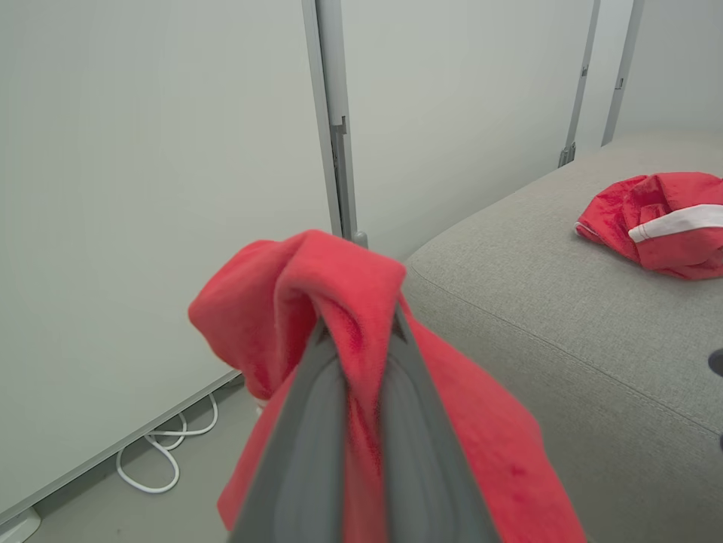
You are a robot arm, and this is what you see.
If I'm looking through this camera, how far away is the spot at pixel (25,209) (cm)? 44.3 centimeters.
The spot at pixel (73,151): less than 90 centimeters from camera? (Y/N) Y.
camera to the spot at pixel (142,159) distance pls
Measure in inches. 20.1 inches.
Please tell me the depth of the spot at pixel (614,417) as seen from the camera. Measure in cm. 34.3 centimeters.
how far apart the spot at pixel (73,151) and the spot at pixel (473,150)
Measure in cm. 89.6 centimeters.
